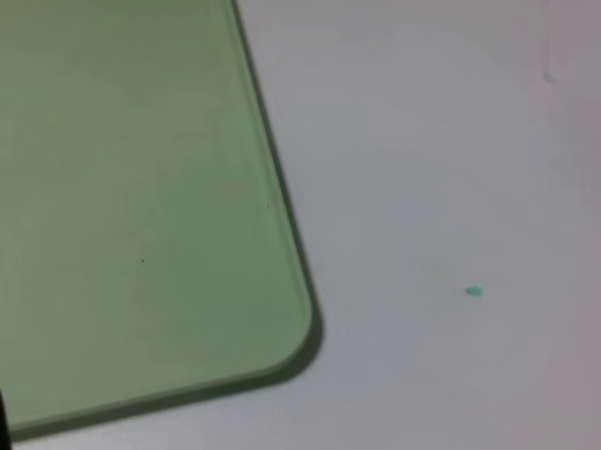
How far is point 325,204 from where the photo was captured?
1.486 ft

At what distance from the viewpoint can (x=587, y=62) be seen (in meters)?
0.513

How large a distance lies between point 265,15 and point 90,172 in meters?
0.175

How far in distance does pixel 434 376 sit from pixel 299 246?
0.107 metres

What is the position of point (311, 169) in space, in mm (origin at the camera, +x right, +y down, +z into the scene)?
(7, -34, 468)

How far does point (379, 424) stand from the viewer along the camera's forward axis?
376 mm

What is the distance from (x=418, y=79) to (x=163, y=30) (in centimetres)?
18.2

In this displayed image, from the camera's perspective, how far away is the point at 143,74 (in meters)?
0.517

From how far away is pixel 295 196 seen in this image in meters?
0.457

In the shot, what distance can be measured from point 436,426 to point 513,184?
160mm

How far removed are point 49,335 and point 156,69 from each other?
202mm

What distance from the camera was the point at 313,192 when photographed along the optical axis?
1.503 ft

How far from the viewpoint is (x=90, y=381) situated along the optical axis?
15.43 inches

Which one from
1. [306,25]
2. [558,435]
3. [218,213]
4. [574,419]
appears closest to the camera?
[574,419]

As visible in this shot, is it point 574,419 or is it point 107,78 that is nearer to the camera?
point 574,419

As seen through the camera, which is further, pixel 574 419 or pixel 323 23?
pixel 323 23

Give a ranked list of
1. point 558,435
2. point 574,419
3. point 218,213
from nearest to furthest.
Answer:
point 574,419, point 558,435, point 218,213

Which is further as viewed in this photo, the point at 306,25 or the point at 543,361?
the point at 306,25

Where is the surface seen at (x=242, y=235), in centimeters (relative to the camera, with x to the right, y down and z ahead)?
(-3.4, 0.6, 44.1)

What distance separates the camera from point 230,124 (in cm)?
49.0

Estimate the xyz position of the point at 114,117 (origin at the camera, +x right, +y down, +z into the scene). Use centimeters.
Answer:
(-12.0, -7.0, 49.5)

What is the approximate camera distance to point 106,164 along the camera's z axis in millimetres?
473

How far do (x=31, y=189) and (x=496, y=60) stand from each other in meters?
0.312
